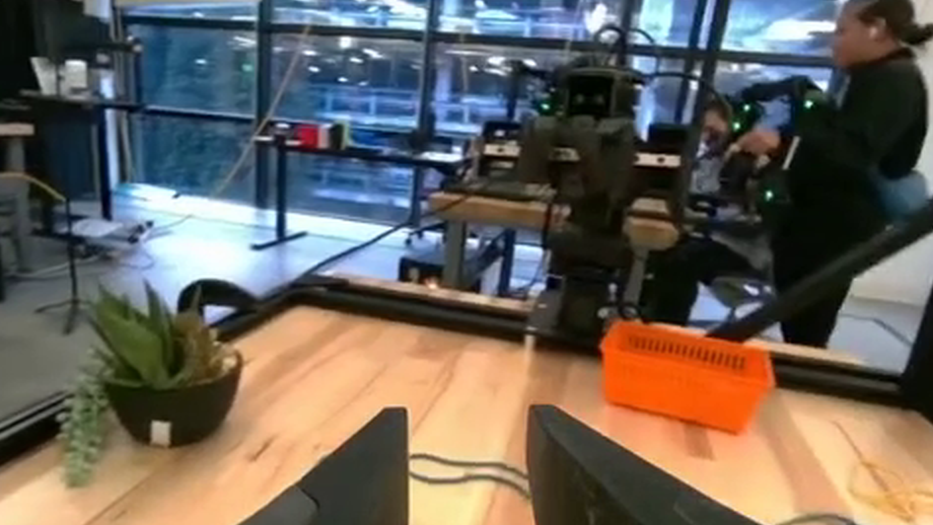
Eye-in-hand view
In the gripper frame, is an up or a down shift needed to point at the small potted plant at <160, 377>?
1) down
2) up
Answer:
1
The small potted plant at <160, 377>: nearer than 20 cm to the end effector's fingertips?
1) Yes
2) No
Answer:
2
